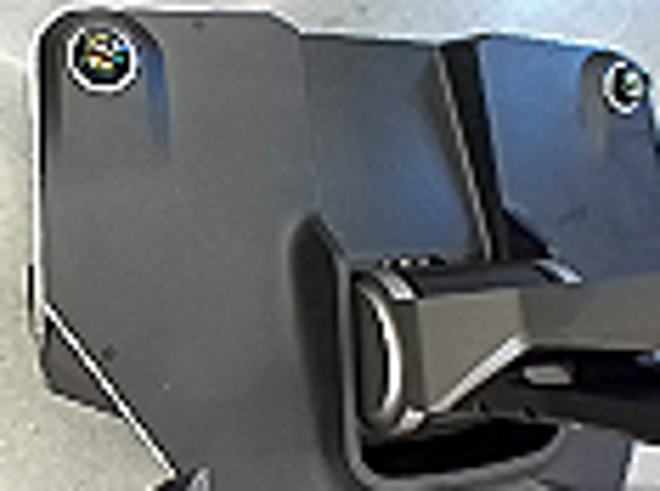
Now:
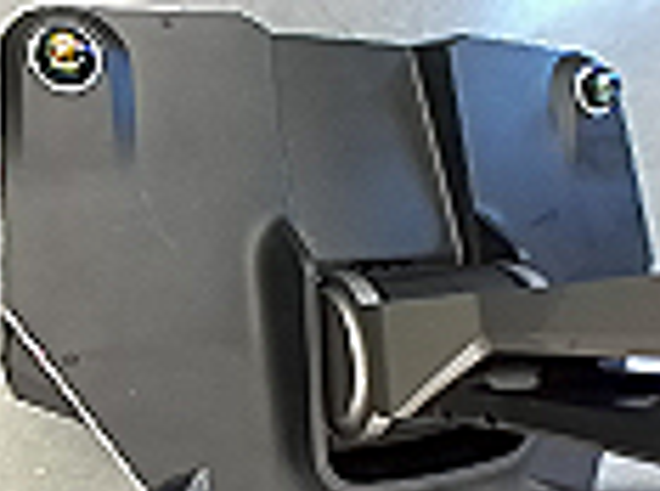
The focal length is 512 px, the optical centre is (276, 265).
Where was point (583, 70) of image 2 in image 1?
[612, 67]
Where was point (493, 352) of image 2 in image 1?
[533, 347]
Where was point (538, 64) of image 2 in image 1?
[566, 63]
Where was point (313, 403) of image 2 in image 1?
[346, 398]
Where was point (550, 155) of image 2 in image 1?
[578, 152]
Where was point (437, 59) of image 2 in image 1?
[465, 58]
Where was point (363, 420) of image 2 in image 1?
[397, 415]
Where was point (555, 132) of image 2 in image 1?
[584, 129]
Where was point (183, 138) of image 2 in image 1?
[216, 136]
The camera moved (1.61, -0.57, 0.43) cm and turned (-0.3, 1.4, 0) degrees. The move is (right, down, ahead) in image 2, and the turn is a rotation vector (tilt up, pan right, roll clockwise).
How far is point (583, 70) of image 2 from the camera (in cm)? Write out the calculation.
In image 1: (612, 67)
Lens distortion: small
With the camera's turn undone = (612, 67) rotated by (0.3, -1.4, 0) degrees = (595, 67)
Disparity in x = 595 - 583 = 12 px
Pixels from centre = 595 - 276 = 319 px
Depth = (focal length * move right - pixels from centre * move ahead) / disparity = (512 * 1.61 - 319 * 0.43) / 12 = (824.32 - 137.17) / 12 = 687.15 / 12 = 57.3 cm
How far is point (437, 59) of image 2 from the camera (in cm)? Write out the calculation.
In image 1: (465, 58)
Lens distortion: small
With the camera's turn undone = (465, 58) rotated by (0.3, -1.4, 0) degrees = (451, 57)
Disparity in x = 451 - 437 = 14 px
Pixels from centre = 451 - 276 = 175 px
Depth = (focal length * move right - pixels from centre * move ahead) / disparity = (512 * 1.61 - 175 * 0.43) / 14 = (824.32 - 75.25) / 14 = 749.07 / 14 = 53.5 cm
